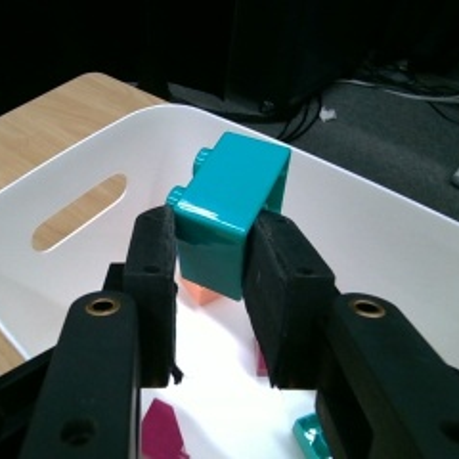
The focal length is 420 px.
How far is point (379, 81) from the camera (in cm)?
184.7
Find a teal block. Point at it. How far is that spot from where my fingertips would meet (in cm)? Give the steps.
Where the fingertips would meet: pixel (209, 253), depth: about 11.2 cm
Teal block: pixel (228, 213), depth: about 10.0 cm
Ahead = object depth - fingertip depth = 10.0 - 11.2 = -1.2 cm
Right of the fingertips: about 0.4 cm
Down from the fingertips: about -1.0 cm
Distance = sqrt(ahead^2 + right^2 + down^2) = sqrt((-1.2)^2 + 0.4^2 + (-1.0)^2) = 1.6 cm
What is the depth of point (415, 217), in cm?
21.5
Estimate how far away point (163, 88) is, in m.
1.53
